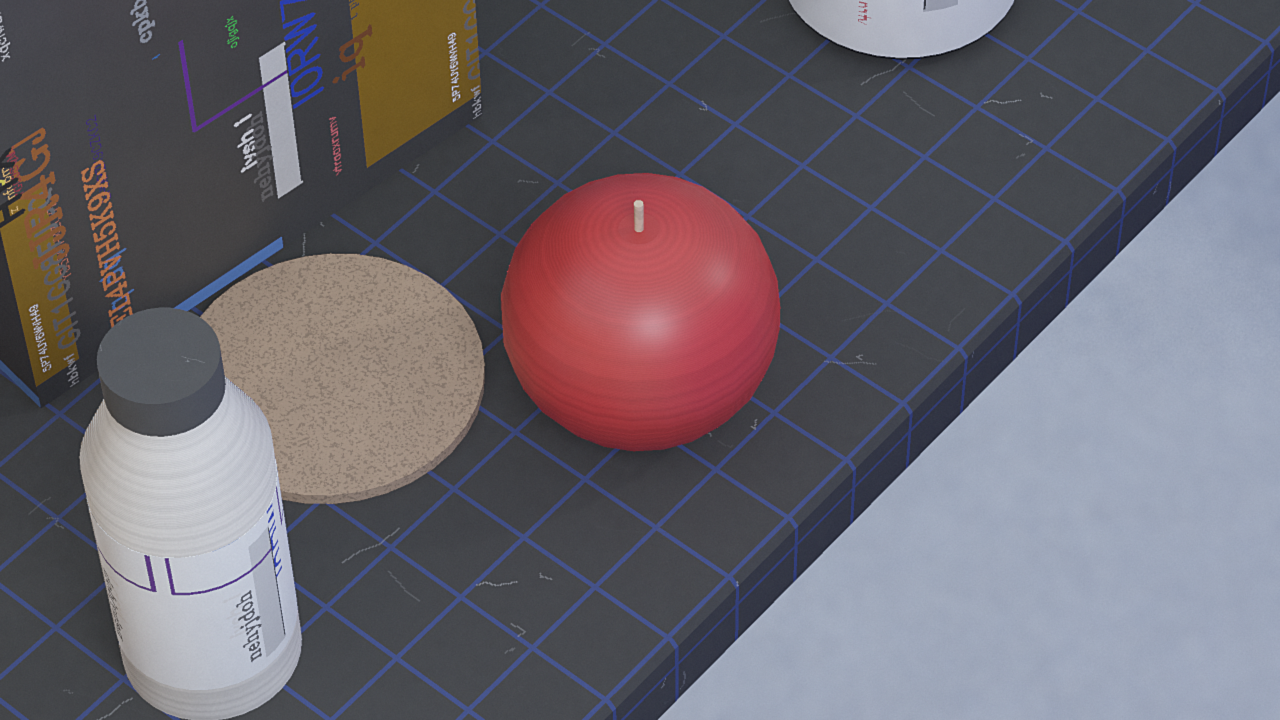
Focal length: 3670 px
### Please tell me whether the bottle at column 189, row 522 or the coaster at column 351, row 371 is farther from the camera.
The coaster.

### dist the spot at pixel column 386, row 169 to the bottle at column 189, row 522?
21.0 cm.

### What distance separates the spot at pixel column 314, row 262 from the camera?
106.8 cm.

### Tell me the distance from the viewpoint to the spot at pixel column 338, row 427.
103.1 cm.

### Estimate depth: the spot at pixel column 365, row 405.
103.5 cm.

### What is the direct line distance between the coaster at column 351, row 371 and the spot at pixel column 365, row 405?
1.3 cm.

